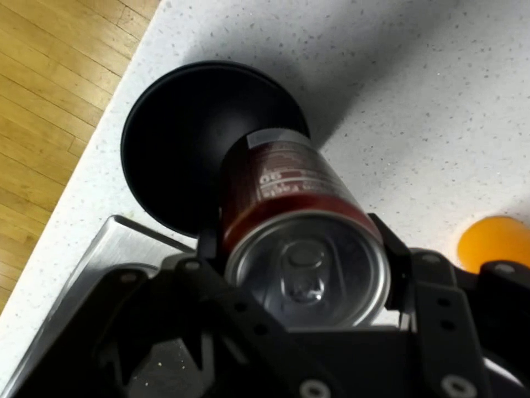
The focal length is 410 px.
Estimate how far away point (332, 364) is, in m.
0.087
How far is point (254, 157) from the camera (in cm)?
17.3
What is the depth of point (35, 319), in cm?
40.4
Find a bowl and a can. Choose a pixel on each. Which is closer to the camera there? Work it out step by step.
Bowl: pixel (189, 132), depth ≈ 27.7 cm
Can: pixel (290, 171), depth ≈ 15.2 cm
Compare the depths: 15.2 < 27.7
Closer: can
